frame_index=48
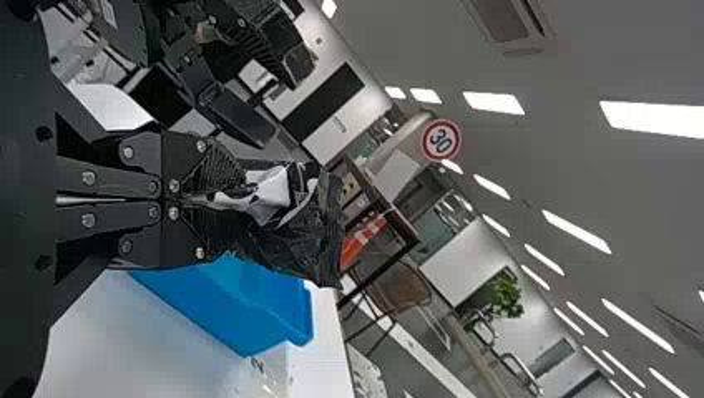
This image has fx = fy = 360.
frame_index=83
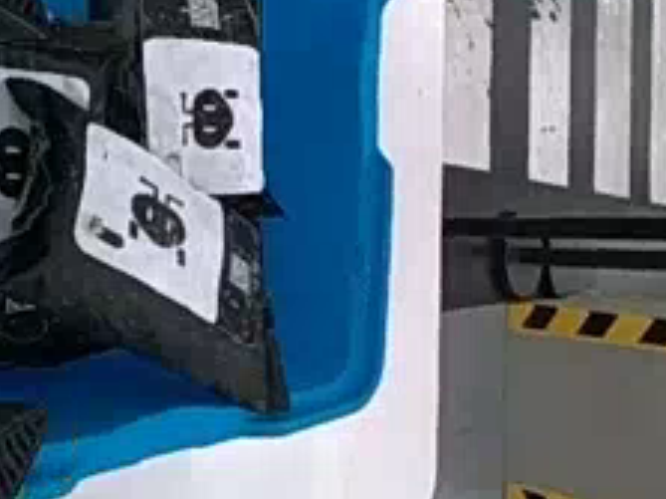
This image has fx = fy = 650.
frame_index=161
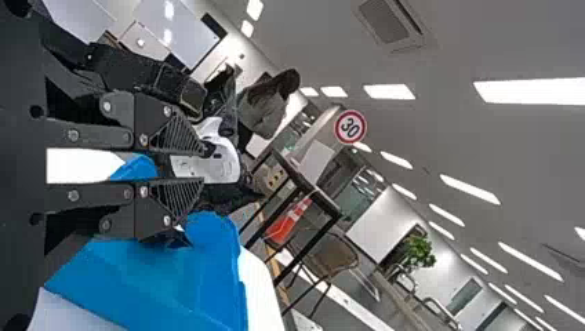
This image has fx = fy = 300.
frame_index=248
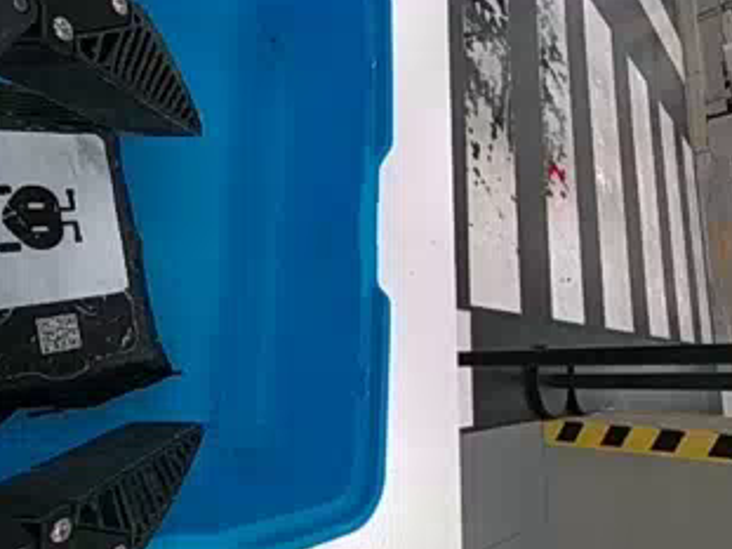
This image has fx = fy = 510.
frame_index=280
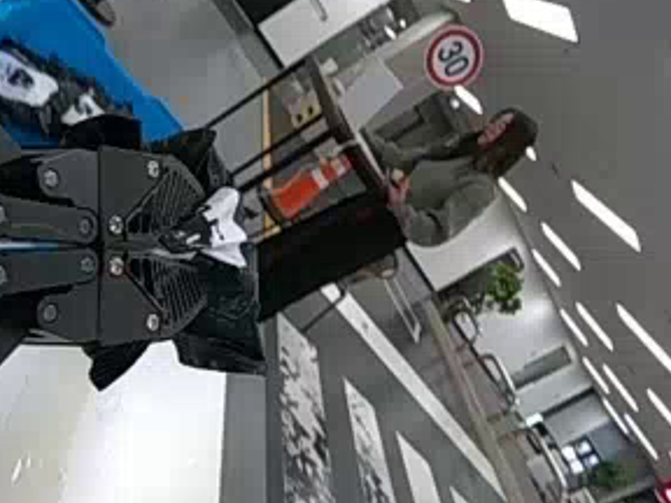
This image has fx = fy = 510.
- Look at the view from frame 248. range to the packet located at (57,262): 0.20 metres.
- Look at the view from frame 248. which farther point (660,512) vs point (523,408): Point (523,408).
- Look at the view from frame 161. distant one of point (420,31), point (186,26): Point (186,26).
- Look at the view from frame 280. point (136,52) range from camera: 3.24 metres.
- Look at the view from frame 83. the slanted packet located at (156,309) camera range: 0.21 metres.
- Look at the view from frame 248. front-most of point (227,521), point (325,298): Point (227,521).
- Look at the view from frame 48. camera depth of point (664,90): 2.25 metres.
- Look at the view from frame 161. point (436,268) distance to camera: 7.27 metres.
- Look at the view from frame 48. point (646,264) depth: 3.84 metres.
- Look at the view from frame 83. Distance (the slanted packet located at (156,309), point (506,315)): 2.17 metres.
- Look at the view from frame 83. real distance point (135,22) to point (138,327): 0.13 metres.
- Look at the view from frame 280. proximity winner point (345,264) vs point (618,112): Point (345,264).
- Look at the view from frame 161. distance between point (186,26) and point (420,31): 5.06 metres.
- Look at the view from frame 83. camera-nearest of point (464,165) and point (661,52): Point (464,165).
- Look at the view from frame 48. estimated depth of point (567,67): 2.79 metres.
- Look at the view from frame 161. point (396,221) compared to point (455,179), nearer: Point (455,179).
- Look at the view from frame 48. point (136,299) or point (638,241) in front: Point (136,299).
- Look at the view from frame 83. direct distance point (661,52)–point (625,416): 2.65 metres.
